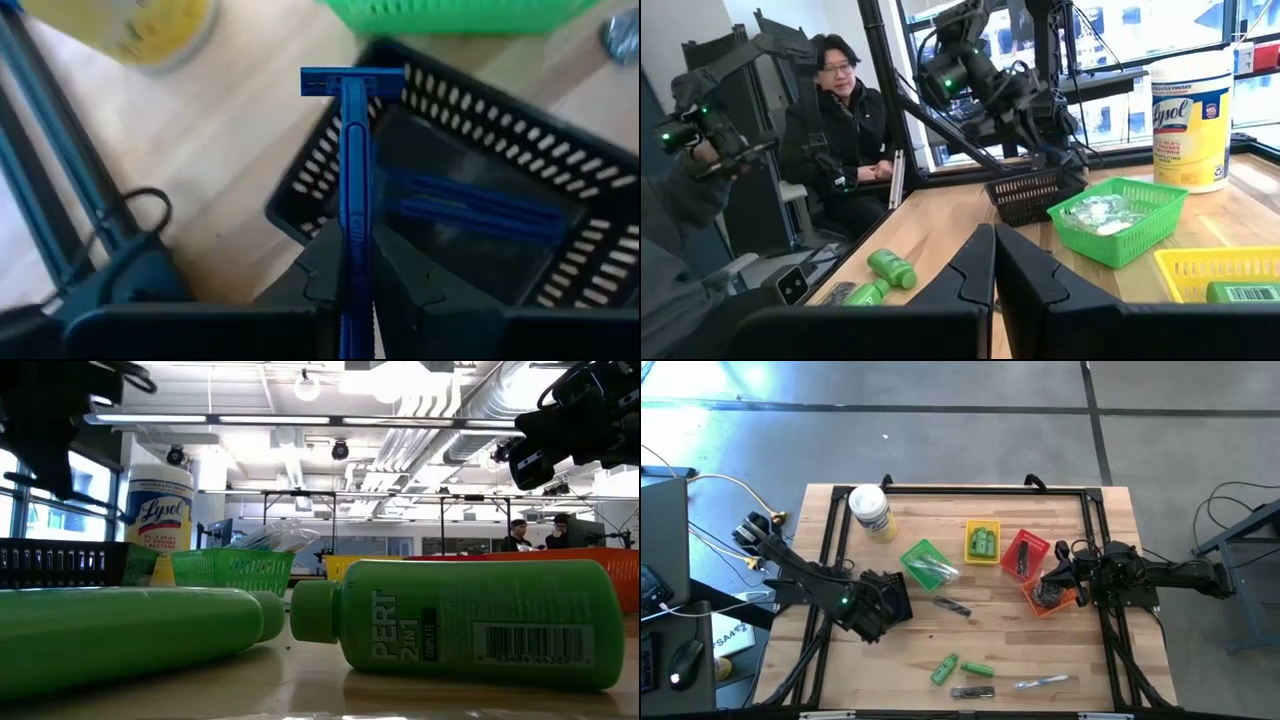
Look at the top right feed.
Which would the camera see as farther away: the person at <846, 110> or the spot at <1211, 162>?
The person at <846, 110> is further.

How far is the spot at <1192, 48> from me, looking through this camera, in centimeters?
The spot at <1192, 48> sits about 310.4 centimeters away.

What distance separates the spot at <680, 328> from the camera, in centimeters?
Approximately 55.4 centimeters.

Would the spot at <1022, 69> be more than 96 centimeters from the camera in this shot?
no

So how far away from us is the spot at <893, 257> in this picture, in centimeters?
I'd say 46.5 centimeters.

